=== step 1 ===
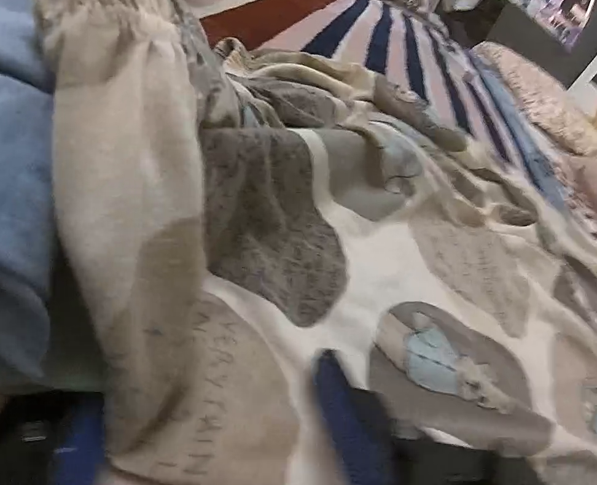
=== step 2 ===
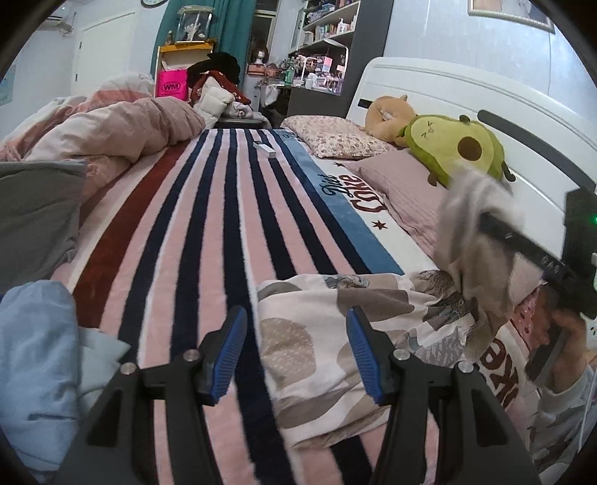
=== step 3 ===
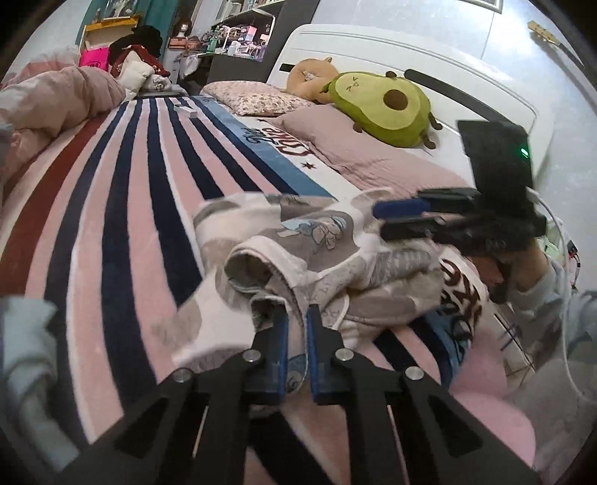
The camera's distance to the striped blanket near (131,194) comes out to 251 millimeters.
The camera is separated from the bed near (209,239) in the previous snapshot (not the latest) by 366 millimeters.
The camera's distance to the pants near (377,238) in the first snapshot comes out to 202 millimeters.
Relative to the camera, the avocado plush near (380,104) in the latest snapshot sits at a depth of 590 millimeters.
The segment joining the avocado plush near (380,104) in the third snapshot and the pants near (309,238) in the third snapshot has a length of 675 millimeters.
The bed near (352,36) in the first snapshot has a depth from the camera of 530 millimeters.
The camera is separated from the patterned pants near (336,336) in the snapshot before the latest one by 231 millimeters.
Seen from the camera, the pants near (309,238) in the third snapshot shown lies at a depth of 172 millimeters.
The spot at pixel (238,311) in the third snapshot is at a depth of 152 millimeters.
